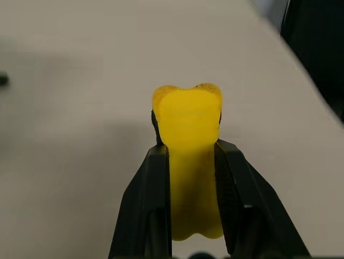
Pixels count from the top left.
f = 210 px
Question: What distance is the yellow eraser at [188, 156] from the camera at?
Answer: It's about 9.2 cm away.

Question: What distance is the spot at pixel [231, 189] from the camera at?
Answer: It's about 7.0 cm away.

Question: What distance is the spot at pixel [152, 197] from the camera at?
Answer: It's about 6.4 cm away.

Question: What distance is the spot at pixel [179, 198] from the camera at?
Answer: It's about 8.9 cm away.

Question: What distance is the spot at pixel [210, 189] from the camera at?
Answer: It's about 9.3 cm away.

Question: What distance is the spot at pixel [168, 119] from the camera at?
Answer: It's about 9.4 cm away.

